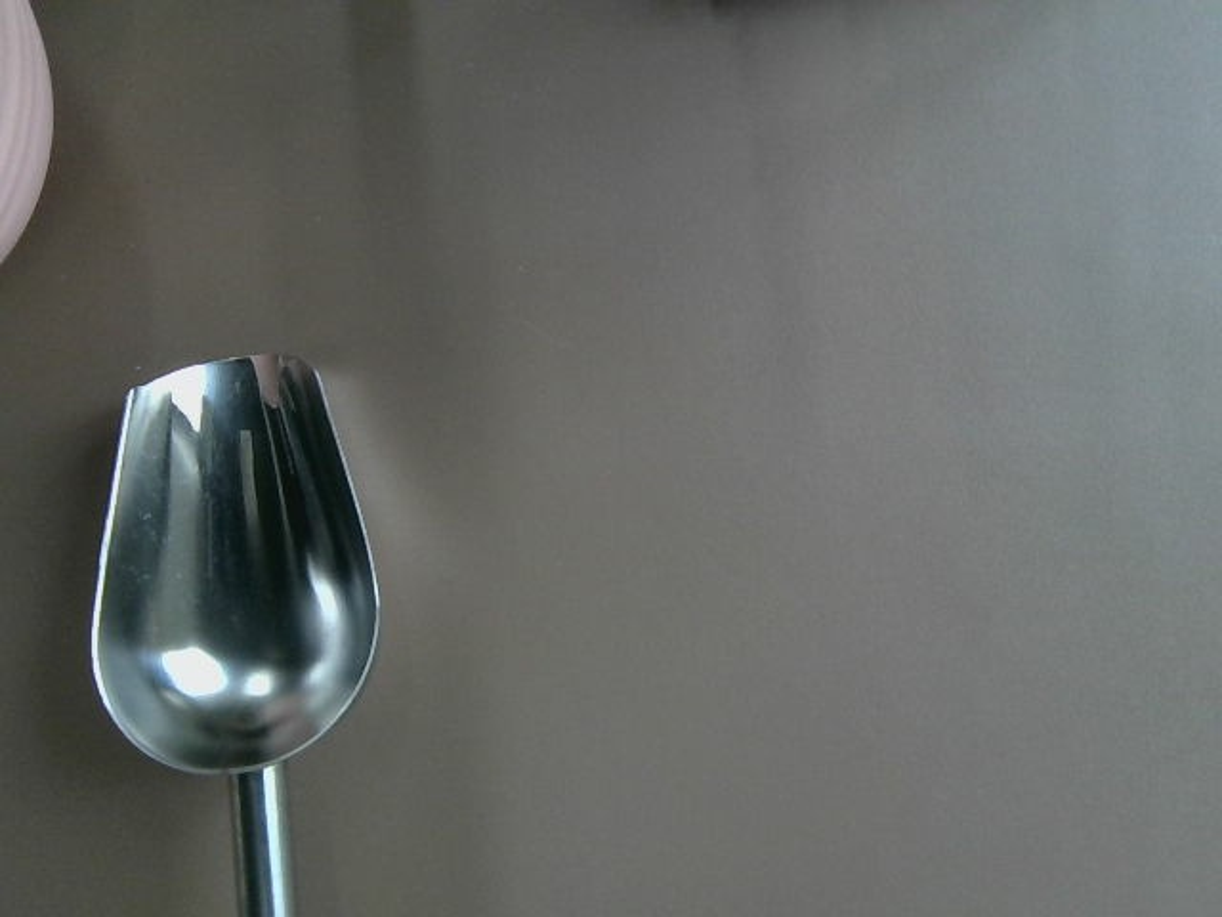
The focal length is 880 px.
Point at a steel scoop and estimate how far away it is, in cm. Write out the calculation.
Position in the image: (235, 575)
Endpoints: (94, 620), (376, 646)
Apparent size = sqrt((376 - 94)^2 + (646 - 620)^2) = 283 px
Real size ≈ 9.7 cm
Depth = focal length * real size / apparent size = 880 * 9.7 / 283 = 30.2 cm
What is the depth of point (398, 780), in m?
0.34
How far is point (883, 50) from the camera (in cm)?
34.0
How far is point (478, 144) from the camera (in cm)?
33.8
